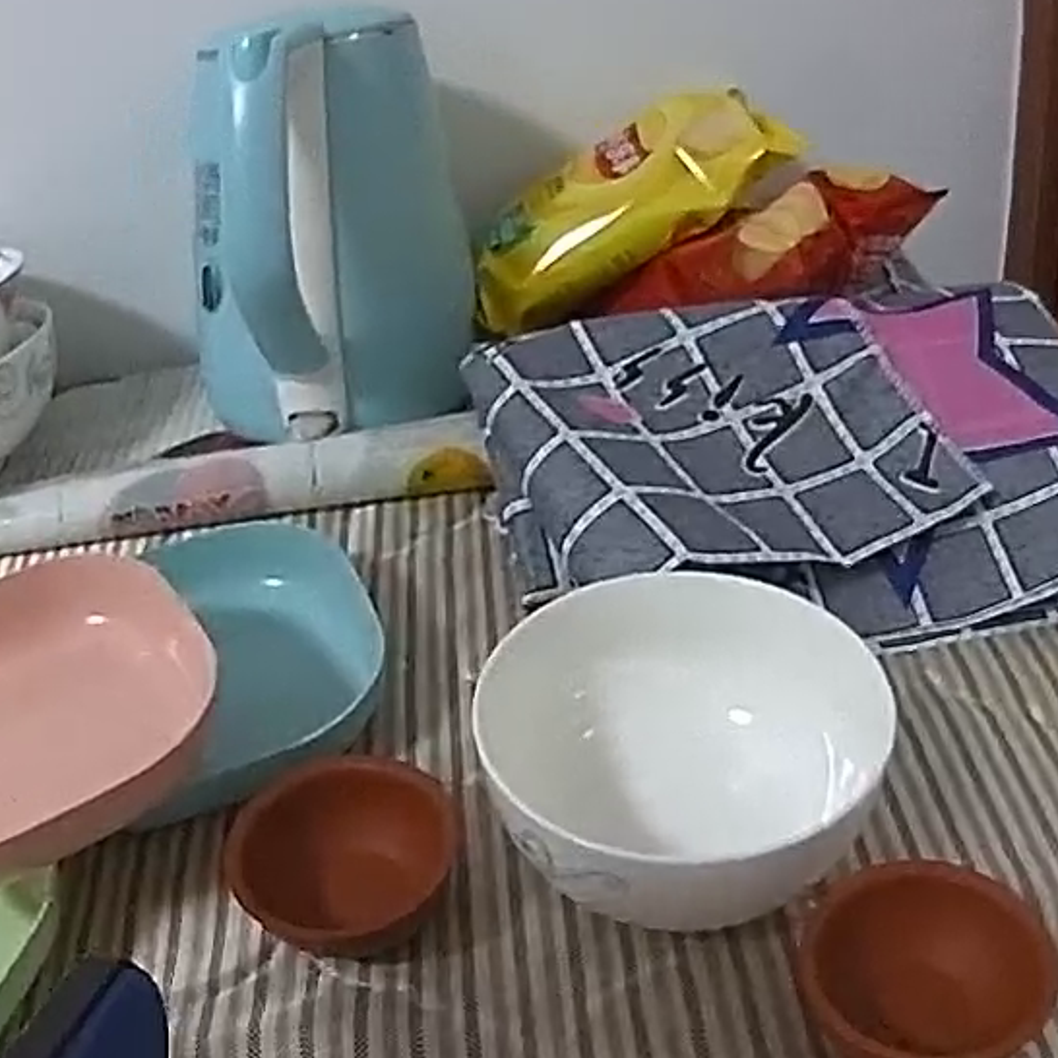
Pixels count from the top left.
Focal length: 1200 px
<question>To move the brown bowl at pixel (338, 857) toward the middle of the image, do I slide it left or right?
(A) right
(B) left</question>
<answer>A</answer>
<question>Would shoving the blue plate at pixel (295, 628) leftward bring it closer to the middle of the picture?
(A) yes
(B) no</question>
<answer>B</answer>
